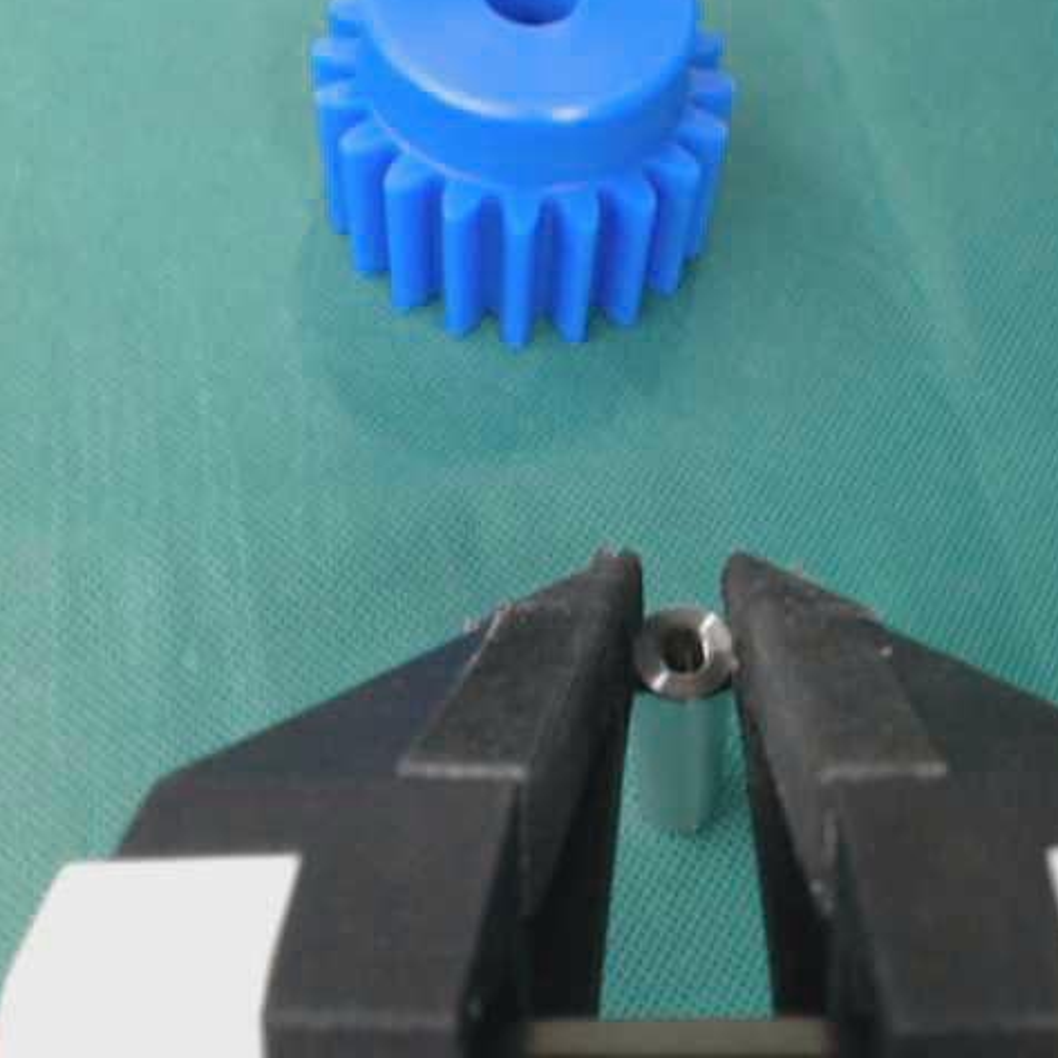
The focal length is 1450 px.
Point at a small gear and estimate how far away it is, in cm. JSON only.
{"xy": [524, 135], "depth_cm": 20.3}
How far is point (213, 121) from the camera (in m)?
0.25
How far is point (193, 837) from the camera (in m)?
0.08
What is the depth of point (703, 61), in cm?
22.6
